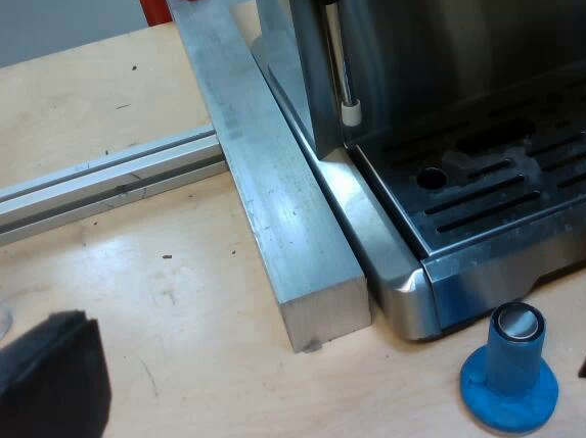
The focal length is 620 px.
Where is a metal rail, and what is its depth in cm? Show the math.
Position in the image: (102, 177)
Edges: (98, 160), (114, 207)
Span in the image = √((114 − 98)² + (207 − 160)²) = 50 px
Real span ≈ 3.9 cm
Distance from the camera = focal length × real span ÷ span in the image = 620 × 3.9 ÷ 50 = 48.4 cm
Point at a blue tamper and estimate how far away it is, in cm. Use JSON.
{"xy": [511, 365], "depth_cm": 29.8}
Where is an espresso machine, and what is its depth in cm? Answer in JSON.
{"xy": [480, 59], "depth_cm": 41.3}
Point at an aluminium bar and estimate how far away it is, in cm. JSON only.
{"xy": [260, 163], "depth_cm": 42.3}
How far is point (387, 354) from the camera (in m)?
0.365
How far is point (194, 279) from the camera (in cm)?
42.5
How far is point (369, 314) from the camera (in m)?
0.372
